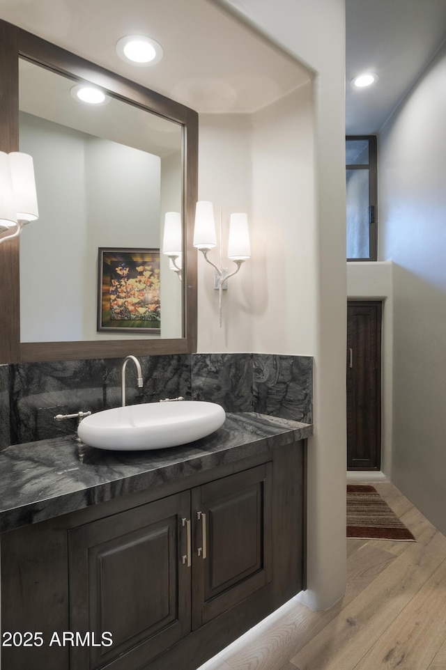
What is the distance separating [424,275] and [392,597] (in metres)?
1.99

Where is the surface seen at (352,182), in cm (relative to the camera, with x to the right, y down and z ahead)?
(125, -147, 385)

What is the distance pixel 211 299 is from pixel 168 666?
4.93ft

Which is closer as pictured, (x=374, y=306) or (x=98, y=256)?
(x=98, y=256)

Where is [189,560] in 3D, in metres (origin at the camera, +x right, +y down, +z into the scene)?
(-0.12, 0.79, 1.40)

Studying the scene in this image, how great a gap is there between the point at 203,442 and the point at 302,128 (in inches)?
59.3

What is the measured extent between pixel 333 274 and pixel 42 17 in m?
1.52

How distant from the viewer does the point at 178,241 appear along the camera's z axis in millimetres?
2002

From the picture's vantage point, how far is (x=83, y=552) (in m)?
1.14

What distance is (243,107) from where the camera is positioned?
81.3 inches

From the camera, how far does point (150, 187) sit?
193cm

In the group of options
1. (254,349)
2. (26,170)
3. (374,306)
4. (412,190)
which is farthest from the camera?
(374,306)

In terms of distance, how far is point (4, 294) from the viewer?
1462 millimetres

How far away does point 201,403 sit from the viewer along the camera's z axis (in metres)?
1.78

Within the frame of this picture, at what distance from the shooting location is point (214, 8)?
57.4 inches

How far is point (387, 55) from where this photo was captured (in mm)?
2602

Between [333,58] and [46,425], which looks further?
[333,58]

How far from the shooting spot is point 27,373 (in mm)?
1524

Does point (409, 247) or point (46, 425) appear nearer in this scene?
point (46, 425)

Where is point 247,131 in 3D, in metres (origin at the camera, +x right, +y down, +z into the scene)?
(0.13, -1.08, 2.13)

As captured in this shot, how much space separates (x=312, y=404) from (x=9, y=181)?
1500mm

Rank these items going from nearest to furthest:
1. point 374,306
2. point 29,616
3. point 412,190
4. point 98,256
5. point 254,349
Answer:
point 29,616, point 98,256, point 254,349, point 412,190, point 374,306

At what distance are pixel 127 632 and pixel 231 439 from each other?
2.32ft
